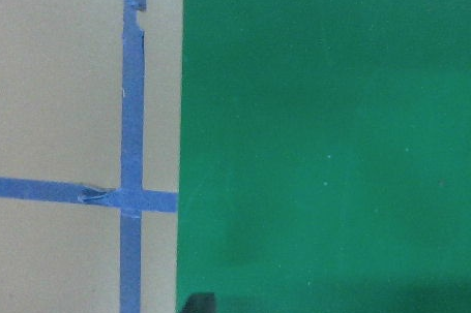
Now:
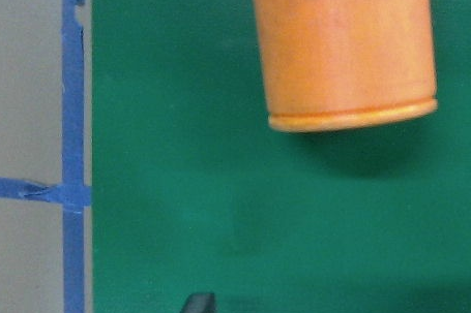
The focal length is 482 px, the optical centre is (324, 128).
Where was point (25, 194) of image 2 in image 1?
[83, 199]
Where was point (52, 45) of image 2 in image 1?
[112, 50]
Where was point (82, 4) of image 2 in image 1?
[144, 9]
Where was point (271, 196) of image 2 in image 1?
[357, 202]
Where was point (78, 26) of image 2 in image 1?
[139, 31]
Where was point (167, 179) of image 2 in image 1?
[254, 185]
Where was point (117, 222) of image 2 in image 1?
[203, 228]
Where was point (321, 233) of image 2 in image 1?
[405, 239]
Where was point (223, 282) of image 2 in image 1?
[306, 288]
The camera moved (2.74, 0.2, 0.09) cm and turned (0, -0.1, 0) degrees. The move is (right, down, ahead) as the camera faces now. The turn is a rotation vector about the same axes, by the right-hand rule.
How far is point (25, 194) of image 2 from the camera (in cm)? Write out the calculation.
In image 1: (83, 199)
Lens distortion: small
Corrected for the turn = (83, 199) rotated by (0, 0.1, 0) degrees = (84, 199)
Disparity in x = 84 - 25 = 59 px
Pixels from centre = 84 - 324 = -240 px
Depth = (focal length * move right - pixels from centre * move ahead) / disparity = (482 * 2.74 - (-240) * 0.09) / 59 = (1320.68 - (-21.6)) / 59 = 1342.28 / 59 = 22.8 cm
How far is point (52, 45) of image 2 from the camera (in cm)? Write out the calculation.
In image 1: (112, 50)
Lens distortion: small
Corrected for the turn = (112, 50) rotated by (0, 0.1, 0) degrees = (113, 50)
Disparity in x = 113 - 52 = 61 px
Pixels from centre = 113 - 324 = -211 px
Depth = (focal length * move right - pixels from centre * move ahead) / disparity = (482 * 2.74 - (-211) * 0.09) / 61 = (1320.68 - (-18.99)) / 61 = 1339.67 / 61 = 22.0 cm
